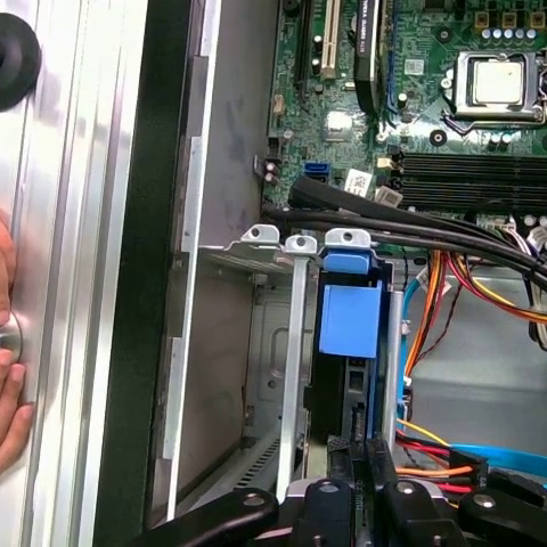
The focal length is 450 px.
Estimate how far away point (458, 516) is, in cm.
10.4
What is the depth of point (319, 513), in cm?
10.0
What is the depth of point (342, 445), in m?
0.164
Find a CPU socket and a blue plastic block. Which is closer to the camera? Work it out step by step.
CPU socket: at (504, 88), depth ≈ 30.3 cm
Blue plastic block: at (351, 308), depth ≈ 17.0 cm
Depths: 17.0 < 30.3
Closer to the camera: blue plastic block
